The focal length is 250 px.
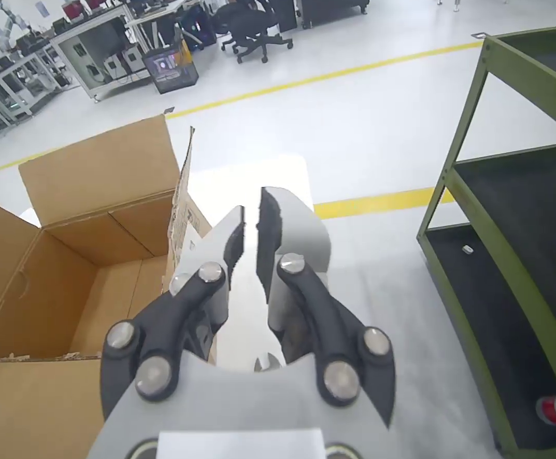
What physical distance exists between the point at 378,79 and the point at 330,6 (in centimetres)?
146.9

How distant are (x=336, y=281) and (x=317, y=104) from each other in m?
1.352

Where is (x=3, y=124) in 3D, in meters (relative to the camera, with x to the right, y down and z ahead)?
(-4.619, -1.739, 3.382)

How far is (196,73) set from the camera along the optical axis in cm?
255.7

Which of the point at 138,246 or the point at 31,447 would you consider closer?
the point at 31,447

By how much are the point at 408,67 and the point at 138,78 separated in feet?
9.874

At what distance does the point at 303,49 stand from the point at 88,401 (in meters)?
2.974

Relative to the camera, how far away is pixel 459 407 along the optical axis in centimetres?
75.5

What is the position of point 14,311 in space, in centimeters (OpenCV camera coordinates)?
(-41.8, 13.4, 34.5)

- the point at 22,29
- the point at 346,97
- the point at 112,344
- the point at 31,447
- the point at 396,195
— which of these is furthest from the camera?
the point at 22,29

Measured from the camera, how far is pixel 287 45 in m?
2.427

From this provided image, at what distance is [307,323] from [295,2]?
12.160 feet

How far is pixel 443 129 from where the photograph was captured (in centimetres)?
140.3

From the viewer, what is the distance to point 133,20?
2.190 m

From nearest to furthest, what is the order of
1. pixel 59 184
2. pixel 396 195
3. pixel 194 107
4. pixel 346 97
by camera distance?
1. pixel 59 184
2. pixel 396 195
3. pixel 346 97
4. pixel 194 107

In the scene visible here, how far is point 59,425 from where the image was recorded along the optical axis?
19.2 centimetres

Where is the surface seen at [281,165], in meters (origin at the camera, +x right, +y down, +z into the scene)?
(0.002, -0.155, 0.598)

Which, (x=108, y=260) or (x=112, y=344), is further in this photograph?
(x=108, y=260)

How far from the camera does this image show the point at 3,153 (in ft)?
9.186

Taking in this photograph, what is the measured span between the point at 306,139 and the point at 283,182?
1.146 m

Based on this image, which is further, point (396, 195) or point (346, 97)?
point (346, 97)

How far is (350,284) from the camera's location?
3.352 feet

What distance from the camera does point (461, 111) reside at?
145.8 centimetres
